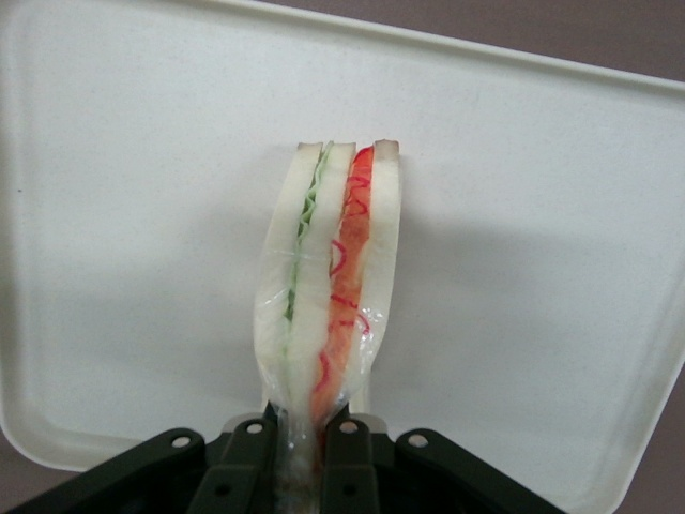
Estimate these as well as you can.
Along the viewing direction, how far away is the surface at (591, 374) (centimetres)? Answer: From the lens, the surface at (591, 374) is about 24.4 cm away.
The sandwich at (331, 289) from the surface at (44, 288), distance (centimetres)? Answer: Measured point to point, the sandwich at (331, 289) and the surface at (44, 288) are 17.8 cm apart.
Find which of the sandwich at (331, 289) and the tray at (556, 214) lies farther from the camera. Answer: Of the sandwich at (331, 289) and the tray at (556, 214), the one with the larger depth is the tray.
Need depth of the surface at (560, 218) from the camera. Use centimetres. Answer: The distance from the camera to the surface at (560, 218) is 21.8 cm.
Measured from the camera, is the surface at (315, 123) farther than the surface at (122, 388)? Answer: no
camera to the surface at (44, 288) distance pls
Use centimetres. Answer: The distance from the camera to the surface at (44, 288) is 22.7 cm.
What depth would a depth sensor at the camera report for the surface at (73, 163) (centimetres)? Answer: The surface at (73, 163) has a depth from the camera of 20.9 cm.
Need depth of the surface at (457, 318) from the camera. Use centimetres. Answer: The depth of the surface at (457, 318) is 23.4 cm.
